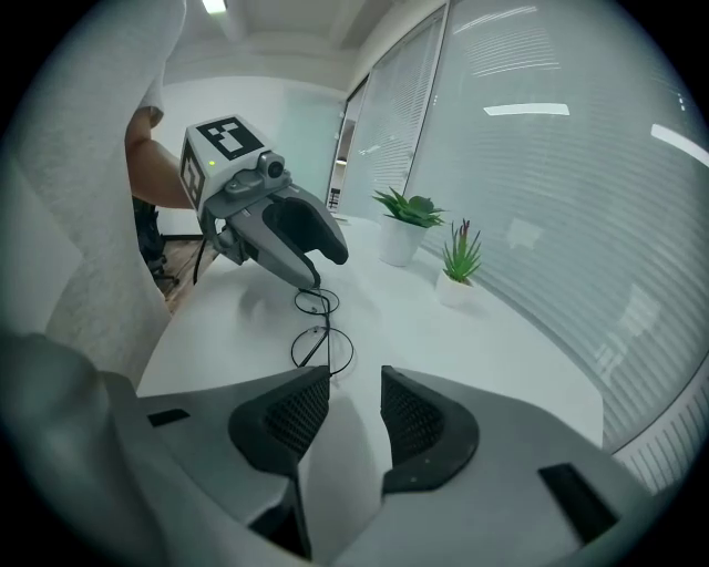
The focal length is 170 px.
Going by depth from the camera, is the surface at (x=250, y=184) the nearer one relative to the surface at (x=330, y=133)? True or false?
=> true
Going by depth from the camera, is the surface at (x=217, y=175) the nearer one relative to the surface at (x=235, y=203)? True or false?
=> true
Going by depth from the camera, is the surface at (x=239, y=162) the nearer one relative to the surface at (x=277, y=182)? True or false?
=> true
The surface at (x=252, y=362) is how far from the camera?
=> roughly 0.120 m
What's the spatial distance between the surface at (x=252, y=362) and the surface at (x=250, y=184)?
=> roughly 0.160 m
